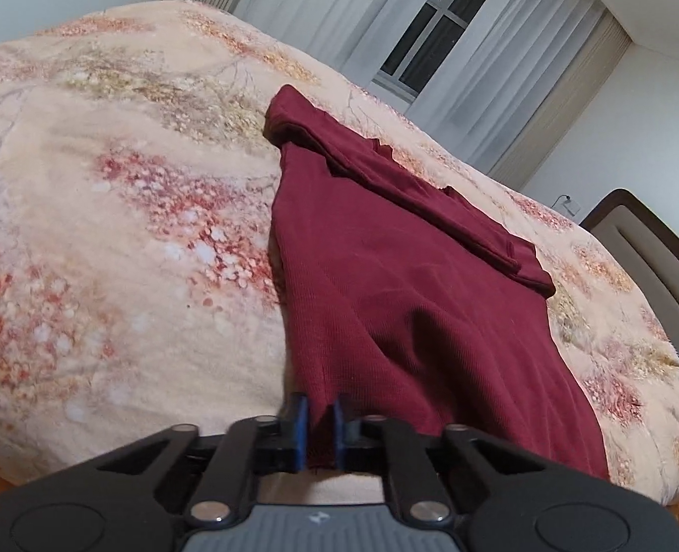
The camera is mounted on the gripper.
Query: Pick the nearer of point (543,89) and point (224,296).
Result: point (224,296)
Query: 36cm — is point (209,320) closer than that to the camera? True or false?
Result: true
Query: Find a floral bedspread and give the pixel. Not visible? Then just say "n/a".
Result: (90,265)
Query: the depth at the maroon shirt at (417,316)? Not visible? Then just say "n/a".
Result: 20.9cm
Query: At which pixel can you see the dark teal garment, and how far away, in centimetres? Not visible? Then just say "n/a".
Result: n/a
